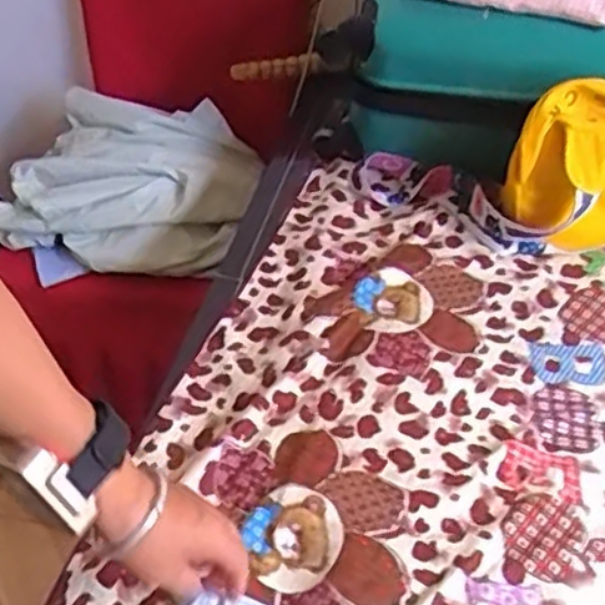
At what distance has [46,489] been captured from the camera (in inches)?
17.89

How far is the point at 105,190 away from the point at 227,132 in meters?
0.231

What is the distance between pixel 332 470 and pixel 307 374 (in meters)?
0.115

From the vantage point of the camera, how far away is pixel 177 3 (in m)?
1.296

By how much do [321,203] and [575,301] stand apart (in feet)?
1.083

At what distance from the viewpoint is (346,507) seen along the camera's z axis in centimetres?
66.7

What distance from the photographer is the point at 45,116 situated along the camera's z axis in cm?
136.6

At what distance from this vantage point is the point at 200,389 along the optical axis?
78.4cm

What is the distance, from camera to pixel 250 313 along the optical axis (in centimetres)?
87.0

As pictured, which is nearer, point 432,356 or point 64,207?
point 432,356

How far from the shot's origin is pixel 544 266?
894mm

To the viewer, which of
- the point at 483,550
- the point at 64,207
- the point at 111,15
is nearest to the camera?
the point at 483,550

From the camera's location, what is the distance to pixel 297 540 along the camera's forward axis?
654mm

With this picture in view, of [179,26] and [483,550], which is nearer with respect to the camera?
[483,550]

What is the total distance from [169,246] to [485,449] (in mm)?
613

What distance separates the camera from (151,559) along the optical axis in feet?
1.657

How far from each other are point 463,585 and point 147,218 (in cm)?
73.2

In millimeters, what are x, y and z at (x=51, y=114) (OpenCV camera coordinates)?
(-424, -319, 1364)

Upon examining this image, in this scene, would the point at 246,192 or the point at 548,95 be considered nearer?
the point at 548,95

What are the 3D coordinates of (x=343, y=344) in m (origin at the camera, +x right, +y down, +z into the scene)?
(0.042, 0.043, 0.812)

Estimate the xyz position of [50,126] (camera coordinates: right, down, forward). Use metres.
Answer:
(-0.424, -0.296, 1.355)

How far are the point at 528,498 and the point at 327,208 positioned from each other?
17.63 inches

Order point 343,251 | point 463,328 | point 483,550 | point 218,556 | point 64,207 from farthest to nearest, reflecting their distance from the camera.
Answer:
point 64,207
point 343,251
point 463,328
point 483,550
point 218,556
